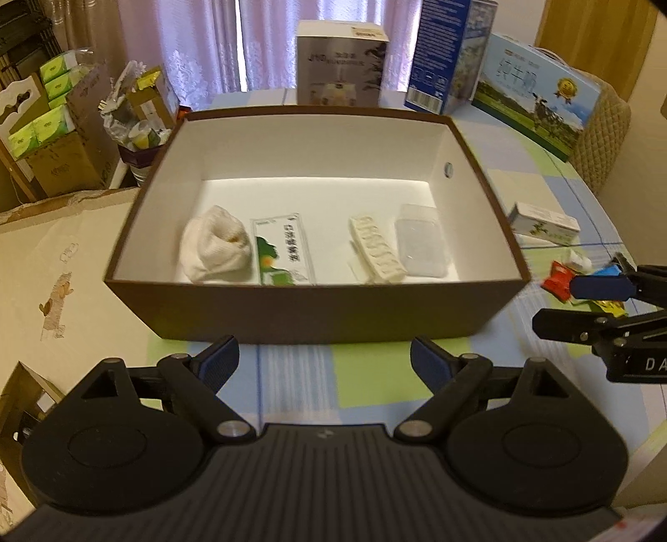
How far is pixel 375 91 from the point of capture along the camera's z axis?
428 mm

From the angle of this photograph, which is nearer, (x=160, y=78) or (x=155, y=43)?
(x=160, y=78)

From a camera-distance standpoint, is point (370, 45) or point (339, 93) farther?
point (339, 93)

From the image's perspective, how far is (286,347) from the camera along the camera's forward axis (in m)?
0.293

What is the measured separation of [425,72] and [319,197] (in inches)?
14.08

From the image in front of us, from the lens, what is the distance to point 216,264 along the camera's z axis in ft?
0.982

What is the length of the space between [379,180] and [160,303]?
0.333 meters

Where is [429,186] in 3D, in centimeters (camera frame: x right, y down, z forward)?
(15.2, -11.3, 43.0)

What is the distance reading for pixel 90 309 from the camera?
22.68 inches

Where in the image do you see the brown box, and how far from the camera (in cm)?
(316, 311), 22.9 cm

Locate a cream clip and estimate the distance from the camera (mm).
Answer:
(377, 249), 312 mm

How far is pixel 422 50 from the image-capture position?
1.531 ft

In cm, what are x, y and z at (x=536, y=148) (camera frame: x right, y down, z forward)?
(47.2, -25.6, 54.2)

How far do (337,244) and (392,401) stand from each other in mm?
188

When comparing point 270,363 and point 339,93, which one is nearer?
point 270,363

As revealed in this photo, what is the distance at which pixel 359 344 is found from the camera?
298 mm

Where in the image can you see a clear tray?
(420, 241)

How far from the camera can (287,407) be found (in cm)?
25.9

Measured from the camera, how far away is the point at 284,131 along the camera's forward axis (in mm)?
360

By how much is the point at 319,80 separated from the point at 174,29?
4.001 ft

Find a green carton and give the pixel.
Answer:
(283, 255)
